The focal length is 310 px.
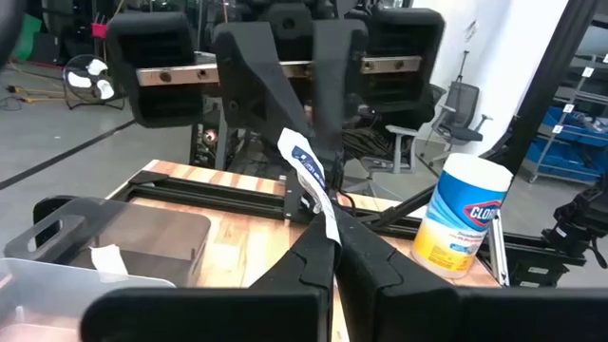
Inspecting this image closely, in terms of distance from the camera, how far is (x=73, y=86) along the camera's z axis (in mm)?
3489

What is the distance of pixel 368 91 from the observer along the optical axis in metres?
0.207

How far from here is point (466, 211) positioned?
0.515m

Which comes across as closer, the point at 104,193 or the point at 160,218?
the point at 160,218

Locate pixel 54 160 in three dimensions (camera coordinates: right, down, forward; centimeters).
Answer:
(-192.4, -10.6, 232.8)

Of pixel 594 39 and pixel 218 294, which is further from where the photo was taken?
pixel 594 39

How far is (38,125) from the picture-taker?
111.82 inches

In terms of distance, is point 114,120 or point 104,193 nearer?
point 104,193

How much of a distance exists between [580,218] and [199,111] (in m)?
0.832

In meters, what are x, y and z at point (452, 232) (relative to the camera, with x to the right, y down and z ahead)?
(0.256, 0.102, 0.535)

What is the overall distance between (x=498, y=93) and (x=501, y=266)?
153.95 inches

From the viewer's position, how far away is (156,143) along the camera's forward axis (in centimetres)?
302.2

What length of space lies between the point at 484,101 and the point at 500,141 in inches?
152.58

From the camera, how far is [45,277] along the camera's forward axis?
0.323 m

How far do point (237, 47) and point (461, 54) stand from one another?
4.616 metres

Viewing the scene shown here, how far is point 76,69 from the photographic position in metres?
3.430

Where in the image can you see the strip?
(312, 180)

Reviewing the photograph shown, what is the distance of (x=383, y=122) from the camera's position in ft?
6.640
